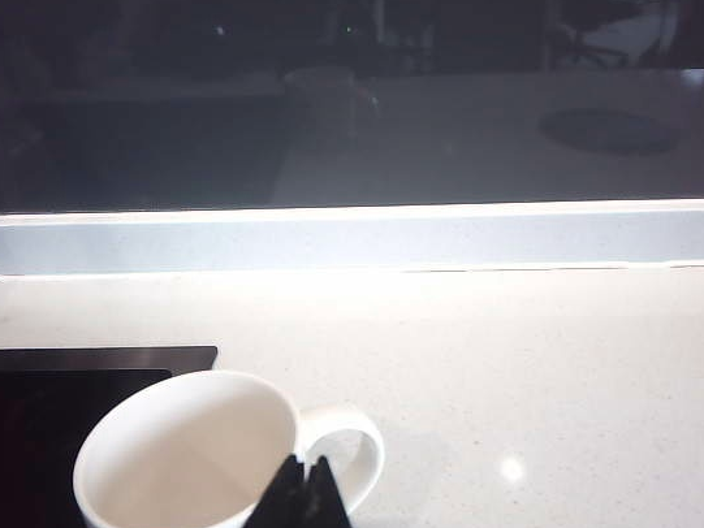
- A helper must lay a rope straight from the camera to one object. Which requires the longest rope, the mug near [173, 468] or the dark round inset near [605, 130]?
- the dark round inset
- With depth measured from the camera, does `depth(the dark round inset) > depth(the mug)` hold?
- yes
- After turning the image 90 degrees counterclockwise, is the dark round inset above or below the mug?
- above
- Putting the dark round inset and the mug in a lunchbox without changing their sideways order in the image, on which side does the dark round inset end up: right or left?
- right
